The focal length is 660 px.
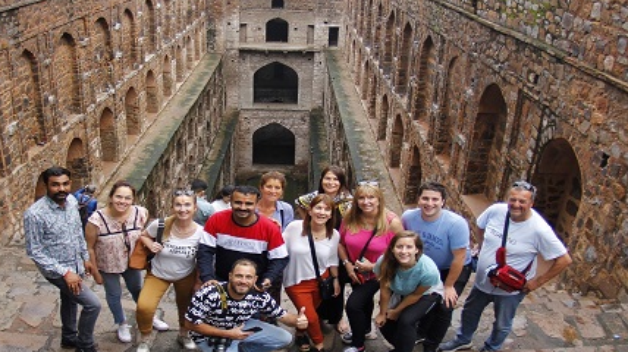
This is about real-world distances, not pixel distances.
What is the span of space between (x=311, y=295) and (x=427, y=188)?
1180mm

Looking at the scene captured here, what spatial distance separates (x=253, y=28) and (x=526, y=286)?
2372cm

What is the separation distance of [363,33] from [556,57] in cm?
1441

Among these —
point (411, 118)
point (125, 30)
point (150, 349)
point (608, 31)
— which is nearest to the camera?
point (150, 349)

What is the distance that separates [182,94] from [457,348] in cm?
1700

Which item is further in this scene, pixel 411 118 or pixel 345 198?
pixel 411 118

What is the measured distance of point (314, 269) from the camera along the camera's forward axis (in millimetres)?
4868

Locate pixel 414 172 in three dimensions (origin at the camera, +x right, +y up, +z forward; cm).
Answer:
(200, 7, 1335)

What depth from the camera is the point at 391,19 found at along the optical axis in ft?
54.2

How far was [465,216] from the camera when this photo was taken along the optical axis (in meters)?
9.58

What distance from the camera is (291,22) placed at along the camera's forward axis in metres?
27.1

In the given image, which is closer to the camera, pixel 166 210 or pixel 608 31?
pixel 608 31

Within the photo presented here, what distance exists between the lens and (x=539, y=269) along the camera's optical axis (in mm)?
4781

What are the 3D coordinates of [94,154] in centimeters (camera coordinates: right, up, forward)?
(-457, 44, 1351)

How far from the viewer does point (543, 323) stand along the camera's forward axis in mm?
5888

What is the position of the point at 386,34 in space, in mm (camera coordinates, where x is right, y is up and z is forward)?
(1799, 3528, 16630)

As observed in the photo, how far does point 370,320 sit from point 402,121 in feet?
31.6

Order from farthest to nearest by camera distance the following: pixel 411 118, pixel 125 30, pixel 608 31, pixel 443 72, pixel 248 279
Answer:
1. pixel 125 30
2. pixel 411 118
3. pixel 443 72
4. pixel 608 31
5. pixel 248 279

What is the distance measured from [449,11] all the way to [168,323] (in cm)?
725

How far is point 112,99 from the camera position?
14.4 m

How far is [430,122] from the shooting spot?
11.9 meters

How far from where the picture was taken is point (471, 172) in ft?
32.3
